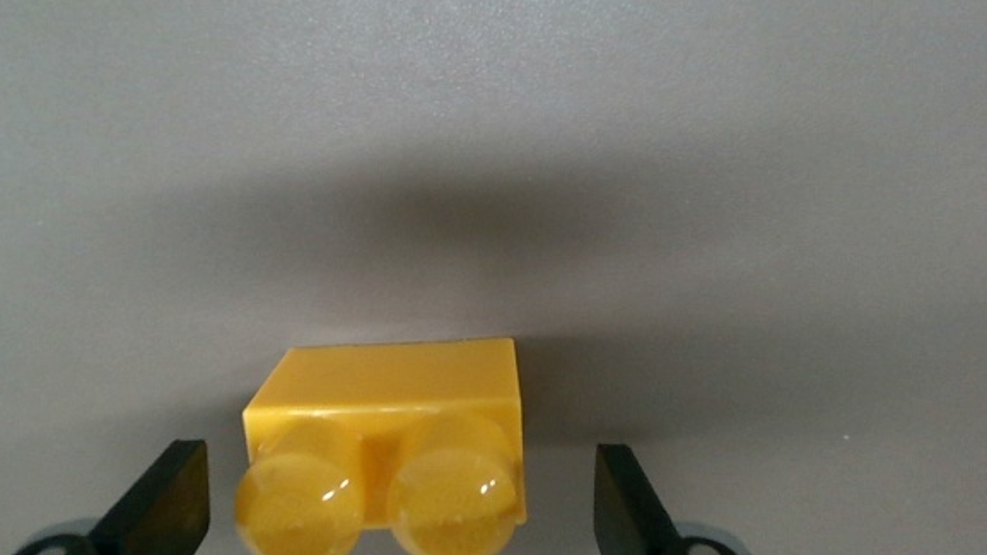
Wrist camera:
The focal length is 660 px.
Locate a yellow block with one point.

388,458

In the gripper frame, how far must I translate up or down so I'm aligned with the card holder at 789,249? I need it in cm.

I can't see the card holder here.

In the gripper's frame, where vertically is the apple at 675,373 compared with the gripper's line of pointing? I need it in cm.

I can't answer that: there isn't an apple in the photo.

